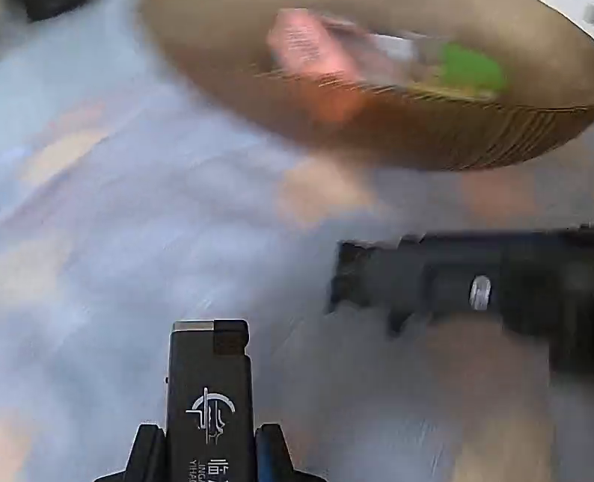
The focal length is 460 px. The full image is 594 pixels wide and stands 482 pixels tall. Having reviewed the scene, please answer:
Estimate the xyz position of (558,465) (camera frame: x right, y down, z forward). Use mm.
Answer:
(97, 72, 129)

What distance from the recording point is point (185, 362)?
0.128 metres

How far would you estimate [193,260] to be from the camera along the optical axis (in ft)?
0.602

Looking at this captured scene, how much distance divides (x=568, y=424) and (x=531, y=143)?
105 millimetres

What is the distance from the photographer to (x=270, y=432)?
0.109 meters

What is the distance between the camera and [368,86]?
0.451ft

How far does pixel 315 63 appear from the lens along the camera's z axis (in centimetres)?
16.3

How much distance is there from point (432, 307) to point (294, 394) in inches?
2.21

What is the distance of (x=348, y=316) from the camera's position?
16.8 centimetres

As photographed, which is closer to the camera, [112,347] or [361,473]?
[361,473]

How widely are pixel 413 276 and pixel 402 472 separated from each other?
0.203 feet

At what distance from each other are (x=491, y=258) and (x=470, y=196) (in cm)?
12.4

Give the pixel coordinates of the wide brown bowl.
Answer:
[473, 151]

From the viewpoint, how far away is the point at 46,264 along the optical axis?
18.0 centimetres

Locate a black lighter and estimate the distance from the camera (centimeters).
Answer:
(209,457), 10.7 centimeters

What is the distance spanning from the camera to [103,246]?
0.187 metres

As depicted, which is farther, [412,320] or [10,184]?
[10,184]

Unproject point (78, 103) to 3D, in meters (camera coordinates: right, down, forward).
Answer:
(-0.141, -0.099, 0.278)

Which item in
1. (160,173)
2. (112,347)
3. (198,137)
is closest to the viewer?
(112,347)
